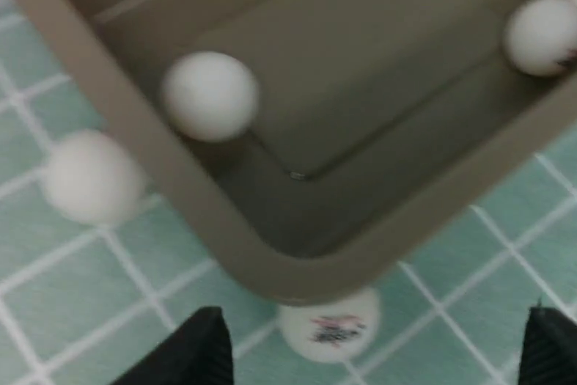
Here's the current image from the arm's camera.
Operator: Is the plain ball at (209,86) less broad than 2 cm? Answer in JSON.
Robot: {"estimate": false}
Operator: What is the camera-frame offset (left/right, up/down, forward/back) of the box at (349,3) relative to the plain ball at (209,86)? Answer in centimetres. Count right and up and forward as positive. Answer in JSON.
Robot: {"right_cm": 6.3, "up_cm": 5.9, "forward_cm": 7.3}
